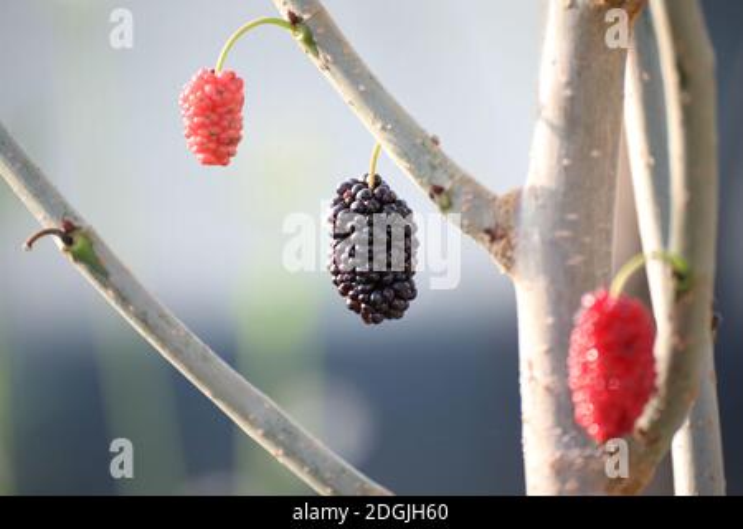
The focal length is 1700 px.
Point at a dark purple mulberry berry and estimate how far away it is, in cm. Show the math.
Position in the image: (372, 250)
Opposite edges: (362, 177), (382, 321)
Size in pixels = sqrt((382 - 362)**2 + (321 - 177)**2) = 145 px
Physical size ~ 2.6 cm
Depth = focal length * physical size / size in pixels = 1700 * 2.6 / 145 = 30.5 cm
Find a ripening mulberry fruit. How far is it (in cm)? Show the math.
Position in the image: (611, 364)
Opposite edges: (605, 442), (615, 296)
Size in pixels = sqrt((615 - 605)**2 + (442 - 296)**2) = 146 px
Physical size ~ 2.0 cm
Depth = focal length * physical size / size in pixels = 1700 * 2.0 / 146 = 23.3 cm
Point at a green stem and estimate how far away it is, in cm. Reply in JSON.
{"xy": [641, 262], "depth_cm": 23.1}
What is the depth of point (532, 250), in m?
0.263
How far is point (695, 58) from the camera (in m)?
0.228
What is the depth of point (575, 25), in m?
0.261
